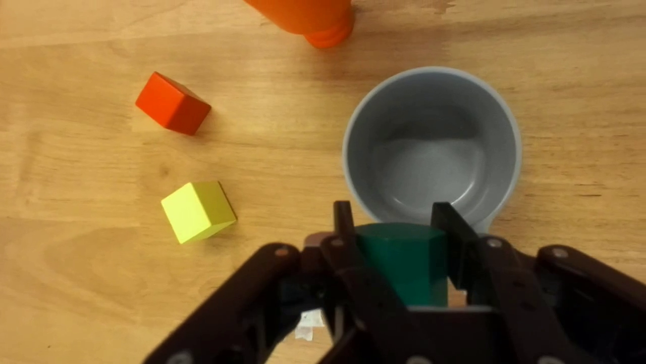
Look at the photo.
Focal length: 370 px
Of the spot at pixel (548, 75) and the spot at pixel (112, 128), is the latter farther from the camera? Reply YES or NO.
YES
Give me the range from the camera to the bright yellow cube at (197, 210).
25.0 centimetres
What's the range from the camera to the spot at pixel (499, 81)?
23.2 centimetres
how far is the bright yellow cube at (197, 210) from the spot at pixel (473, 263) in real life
18.4 centimetres
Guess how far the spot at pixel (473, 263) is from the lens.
12.6 centimetres
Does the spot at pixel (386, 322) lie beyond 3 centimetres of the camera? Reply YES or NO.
YES
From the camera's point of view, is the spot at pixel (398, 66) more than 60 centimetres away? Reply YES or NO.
NO
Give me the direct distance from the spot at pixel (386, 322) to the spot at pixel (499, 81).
20.2 centimetres
